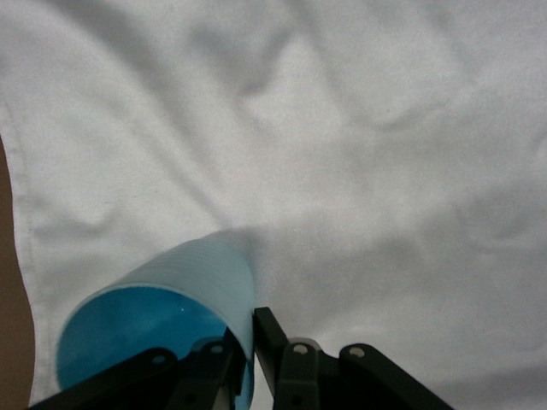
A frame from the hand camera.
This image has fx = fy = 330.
point [379, 55] camera range: 20 cm
3D distance between point [77, 126] and point [139, 269]: 12 cm
depth separation point [139, 269] to point [279, 216]: 6 cm
